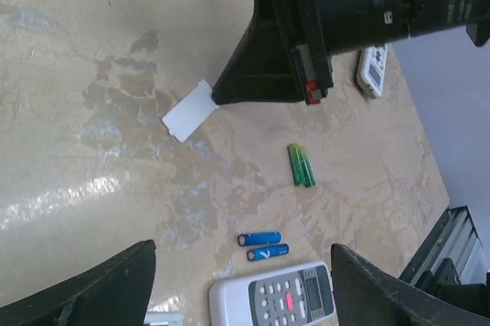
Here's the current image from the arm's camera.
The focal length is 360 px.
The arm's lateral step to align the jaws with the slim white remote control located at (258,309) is 6 mm right.
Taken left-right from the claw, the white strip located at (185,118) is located 52 mm left.
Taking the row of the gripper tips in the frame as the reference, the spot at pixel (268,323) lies below it.
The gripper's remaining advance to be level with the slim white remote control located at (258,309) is 33 mm.
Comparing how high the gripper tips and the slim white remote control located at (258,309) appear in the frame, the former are higher.
